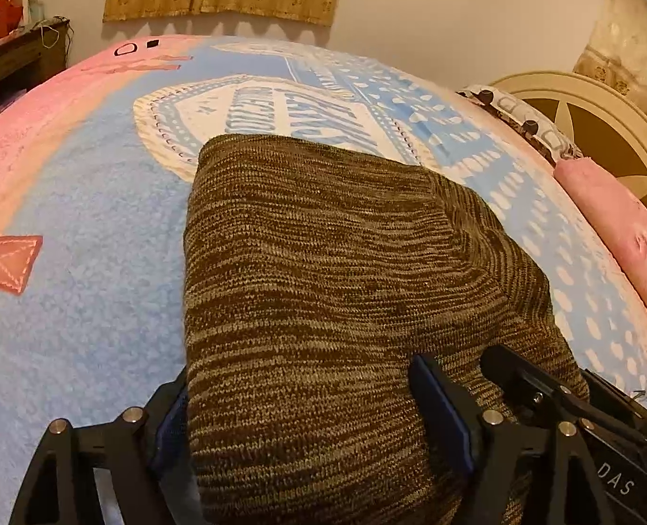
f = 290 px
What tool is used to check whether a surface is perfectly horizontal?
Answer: A spirit level
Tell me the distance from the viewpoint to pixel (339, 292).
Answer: Somewhere near 4.0 inches.
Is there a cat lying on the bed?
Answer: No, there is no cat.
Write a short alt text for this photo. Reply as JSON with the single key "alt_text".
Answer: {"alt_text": "A folded brown striped knit item on a bed with a blue and pink patterned cover, with black gripper fingers at the bottom edge"}
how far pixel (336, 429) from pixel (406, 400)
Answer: 1.2 inches or so.
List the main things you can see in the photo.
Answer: Folded knit item, bed, patterned bedspread, pillows, headboard, curtains, black gripper fingers
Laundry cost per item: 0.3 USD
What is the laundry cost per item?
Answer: 0.3 USD
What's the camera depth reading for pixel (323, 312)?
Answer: I'd estimate 3.6 inches.
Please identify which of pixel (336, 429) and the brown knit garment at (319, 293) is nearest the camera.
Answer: Pixel (336, 429) is nearer.
